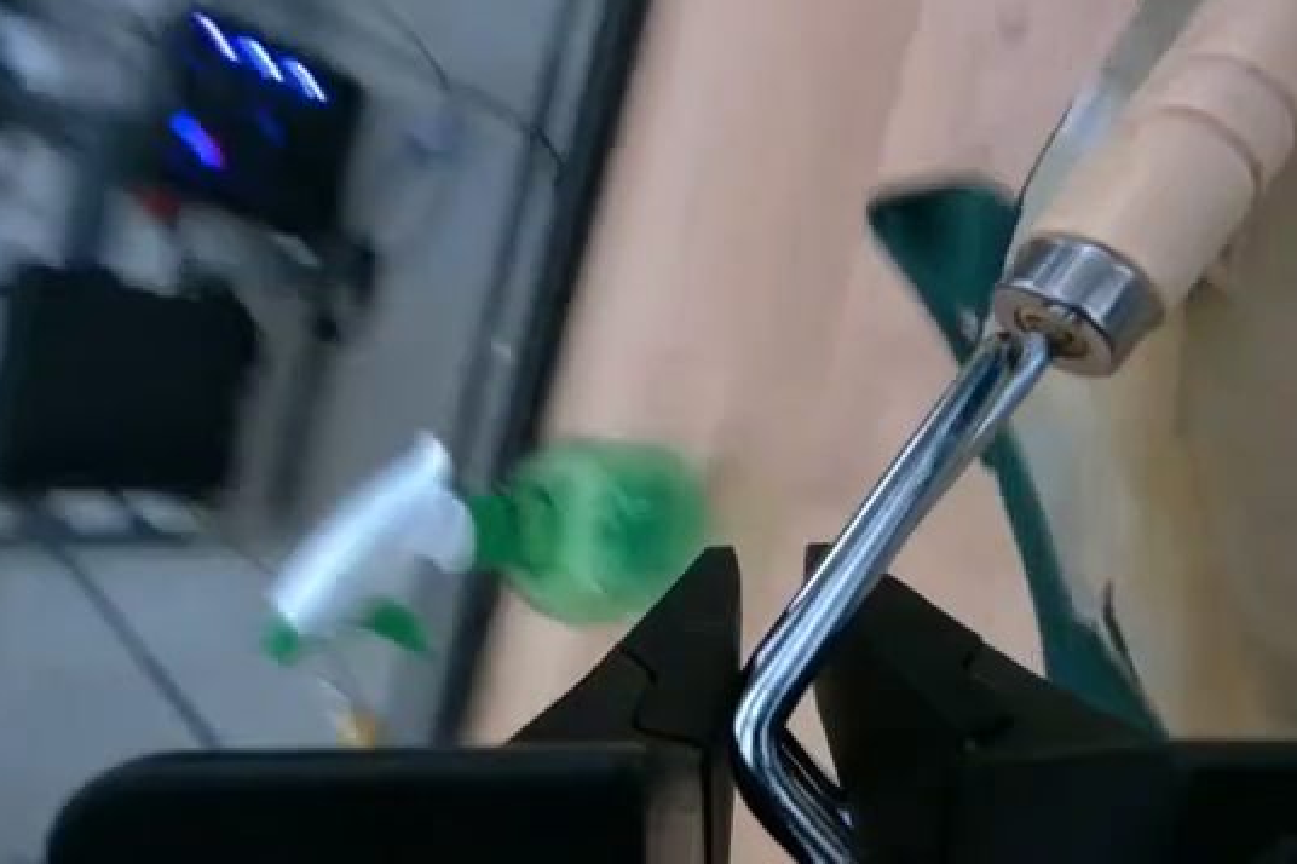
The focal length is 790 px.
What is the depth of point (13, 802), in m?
3.344
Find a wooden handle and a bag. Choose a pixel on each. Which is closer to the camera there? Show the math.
Wooden handle: pixel (1160, 194), depth ≈ 7.3 cm
Bag: pixel (129, 359), depth ≈ 192.5 cm
Depths: 7.3 < 192.5
Answer: wooden handle
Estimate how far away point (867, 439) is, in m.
0.322
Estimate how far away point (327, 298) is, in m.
2.206
